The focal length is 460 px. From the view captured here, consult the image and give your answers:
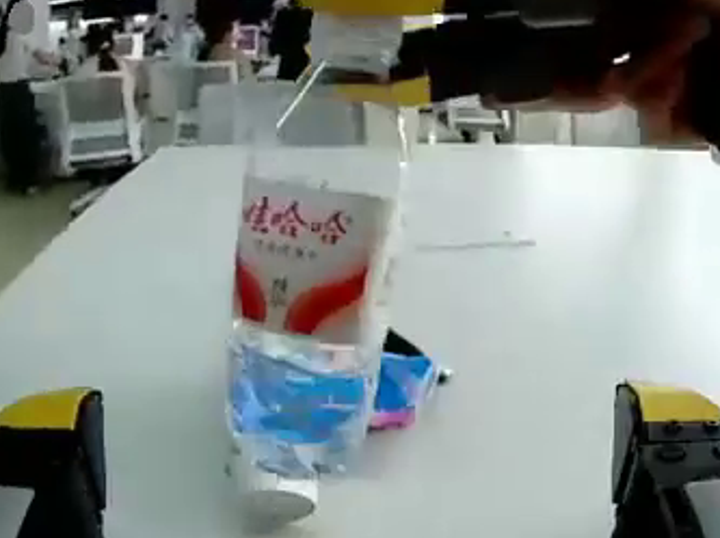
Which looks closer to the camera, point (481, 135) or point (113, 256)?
point (113, 256)

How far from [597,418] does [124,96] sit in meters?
2.661

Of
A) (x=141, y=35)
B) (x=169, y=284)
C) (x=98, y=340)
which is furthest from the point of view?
(x=141, y=35)

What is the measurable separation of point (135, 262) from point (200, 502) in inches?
15.09

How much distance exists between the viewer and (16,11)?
2307 millimetres

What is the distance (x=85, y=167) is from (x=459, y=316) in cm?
259.3

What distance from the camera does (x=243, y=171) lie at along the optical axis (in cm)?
92.7

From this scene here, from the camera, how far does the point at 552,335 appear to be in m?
0.445

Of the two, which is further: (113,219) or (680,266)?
(113,219)

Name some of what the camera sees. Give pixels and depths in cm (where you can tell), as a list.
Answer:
- water bottle (303,327)
- white tabletop (563,392): 37.0 cm
- small blue packet (401,381): 32.9 cm

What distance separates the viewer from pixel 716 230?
673 millimetres

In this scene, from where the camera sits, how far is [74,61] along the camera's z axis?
2366 mm

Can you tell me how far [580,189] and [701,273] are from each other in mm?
378

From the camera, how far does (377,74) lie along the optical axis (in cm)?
15.1

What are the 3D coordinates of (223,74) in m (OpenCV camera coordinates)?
(-0.781, -1.080, 2.334)

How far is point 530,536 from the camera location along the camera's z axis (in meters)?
0.248

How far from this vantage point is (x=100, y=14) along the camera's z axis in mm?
2674

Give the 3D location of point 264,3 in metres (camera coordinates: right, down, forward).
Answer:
(-0.737, -1.991, 2.987)
